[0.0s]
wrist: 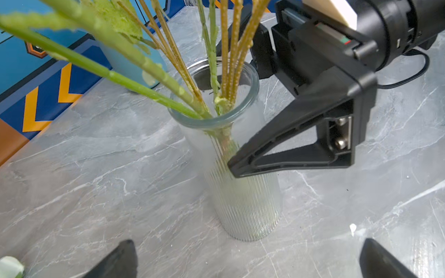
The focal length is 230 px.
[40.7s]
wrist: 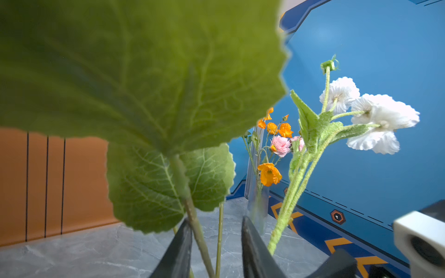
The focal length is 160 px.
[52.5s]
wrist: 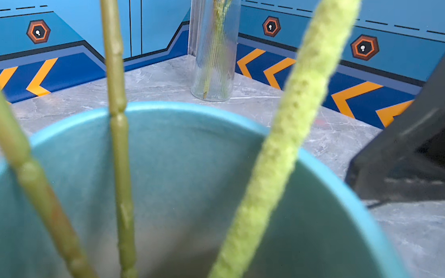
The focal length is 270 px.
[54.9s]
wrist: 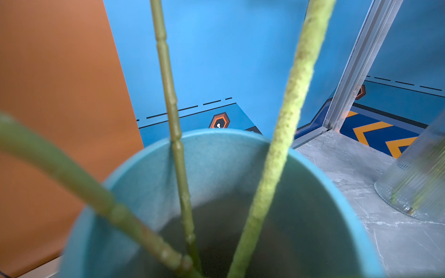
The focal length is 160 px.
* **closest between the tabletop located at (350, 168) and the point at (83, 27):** the point at (83, 27)
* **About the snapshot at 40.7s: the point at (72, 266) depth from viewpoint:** 37.5 cm
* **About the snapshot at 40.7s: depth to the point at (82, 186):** 50.0 cm
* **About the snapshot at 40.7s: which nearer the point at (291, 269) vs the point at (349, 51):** the point at (291, 269)
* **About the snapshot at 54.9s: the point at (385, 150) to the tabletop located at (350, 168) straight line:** 21.4 cm
